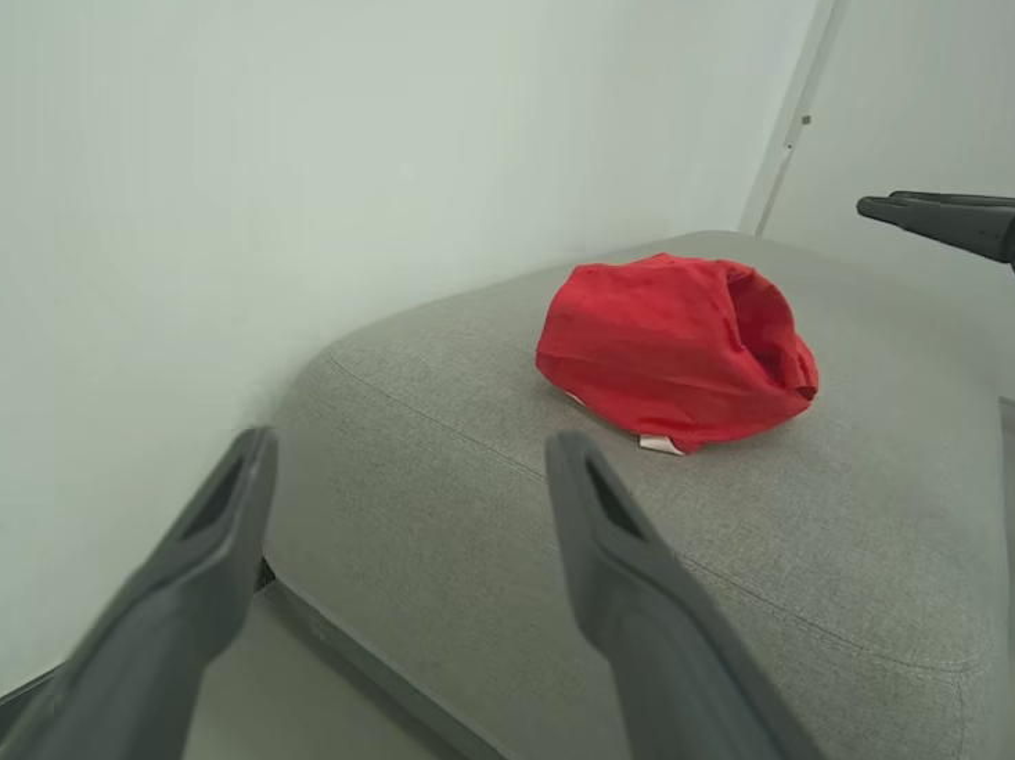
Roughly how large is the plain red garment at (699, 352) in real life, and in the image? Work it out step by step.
Actual size ≈ 18.4 cm
Endpoints: (555, 297), (813, 397)
Size in the image = √((813 - 555)² + (397 - 297)²) = 277 px
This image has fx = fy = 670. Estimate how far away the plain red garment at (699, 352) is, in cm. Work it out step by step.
Distance = focal length · actual size / size in the image = 670 · 18.4 / 277 = 44.5 cm
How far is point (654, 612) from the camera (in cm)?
8.5
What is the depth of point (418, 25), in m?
0.571
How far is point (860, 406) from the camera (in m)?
0.567
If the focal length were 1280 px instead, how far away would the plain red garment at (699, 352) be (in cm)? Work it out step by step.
Distance = focal length · actual size / size in the image = 1280 · 18.4 / 277 = 85.0 cm
